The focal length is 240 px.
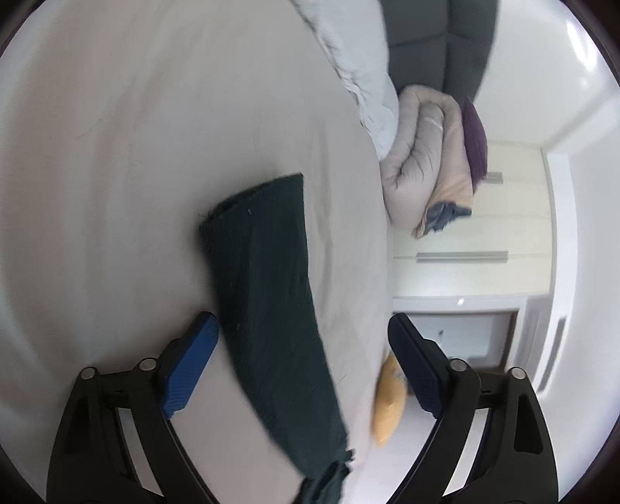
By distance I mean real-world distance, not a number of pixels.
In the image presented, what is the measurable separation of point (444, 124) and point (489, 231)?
5.556ft

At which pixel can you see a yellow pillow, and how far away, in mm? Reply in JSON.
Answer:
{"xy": [387, 403], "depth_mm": 810}

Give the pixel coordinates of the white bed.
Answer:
[116, 154]

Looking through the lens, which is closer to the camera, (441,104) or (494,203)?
(441,104)

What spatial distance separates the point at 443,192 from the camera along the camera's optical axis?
0.93 meters

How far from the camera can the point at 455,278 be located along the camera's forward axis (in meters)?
2.16

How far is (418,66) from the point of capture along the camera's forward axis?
79.5 cm

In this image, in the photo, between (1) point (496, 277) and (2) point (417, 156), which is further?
(1) point (496, 277)

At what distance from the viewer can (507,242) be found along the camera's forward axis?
1.87 metres

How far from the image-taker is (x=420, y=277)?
232.7 centimetres

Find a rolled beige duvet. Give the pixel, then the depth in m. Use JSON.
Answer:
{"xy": [422, 166], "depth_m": 0.922}

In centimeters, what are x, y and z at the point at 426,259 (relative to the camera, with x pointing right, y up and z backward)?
(132.1, -8.7, -228.1)

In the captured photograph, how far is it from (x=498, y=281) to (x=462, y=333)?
1529 millimetres

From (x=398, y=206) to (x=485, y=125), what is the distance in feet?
5.01

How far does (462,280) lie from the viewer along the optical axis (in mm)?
2134

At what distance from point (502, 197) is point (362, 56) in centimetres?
248.4

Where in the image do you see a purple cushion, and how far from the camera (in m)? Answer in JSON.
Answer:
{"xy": [474, 140], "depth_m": 0.845}

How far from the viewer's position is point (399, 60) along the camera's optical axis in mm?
768

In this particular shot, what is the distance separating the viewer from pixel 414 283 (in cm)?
236.3

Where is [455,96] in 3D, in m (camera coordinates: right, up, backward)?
(0.872, 0.870, -0.927)

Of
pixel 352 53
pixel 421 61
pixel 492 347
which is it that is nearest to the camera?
pixel 352 53
